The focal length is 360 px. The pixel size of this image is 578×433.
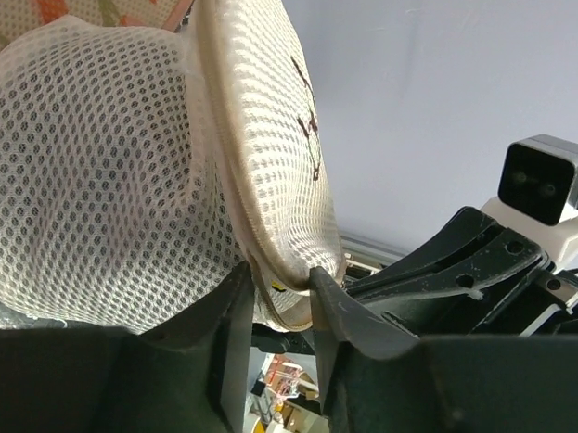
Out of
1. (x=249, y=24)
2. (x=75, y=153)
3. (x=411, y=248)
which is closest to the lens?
(x=249, y=24)

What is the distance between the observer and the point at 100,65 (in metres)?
0.141

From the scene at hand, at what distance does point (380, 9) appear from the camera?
0.426m

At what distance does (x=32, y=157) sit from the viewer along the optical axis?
0.459 ft

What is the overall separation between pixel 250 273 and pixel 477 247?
5.58 inches

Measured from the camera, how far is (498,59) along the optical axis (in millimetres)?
417

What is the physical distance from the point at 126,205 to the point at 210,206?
3.4 cm

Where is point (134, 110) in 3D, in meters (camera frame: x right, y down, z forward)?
(-0.059, -0.041, 0.139)

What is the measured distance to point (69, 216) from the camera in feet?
0.458

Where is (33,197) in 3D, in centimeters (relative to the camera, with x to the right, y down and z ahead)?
(-10.0, -0.7, 14.1)

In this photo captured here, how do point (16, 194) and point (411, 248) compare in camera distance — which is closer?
point (16, 194)

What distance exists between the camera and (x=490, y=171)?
52.4 centimetres

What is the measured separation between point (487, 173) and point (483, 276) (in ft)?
1.331

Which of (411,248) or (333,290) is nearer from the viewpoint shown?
(333,290)

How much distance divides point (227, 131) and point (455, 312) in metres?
0.164

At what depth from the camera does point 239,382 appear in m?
0.098

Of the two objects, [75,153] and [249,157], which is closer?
[249,157]

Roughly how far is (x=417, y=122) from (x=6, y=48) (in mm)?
478

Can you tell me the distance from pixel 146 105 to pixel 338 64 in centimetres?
41.3

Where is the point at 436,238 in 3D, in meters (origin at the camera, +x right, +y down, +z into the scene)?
(0.087, 0.013, 0.213)

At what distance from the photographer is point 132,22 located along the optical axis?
20.1 cm

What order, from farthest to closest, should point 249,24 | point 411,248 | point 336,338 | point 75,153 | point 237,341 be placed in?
point 411,248, point 75,153, point 249,24, point 237,341, point 336,338

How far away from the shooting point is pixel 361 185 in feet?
2.123
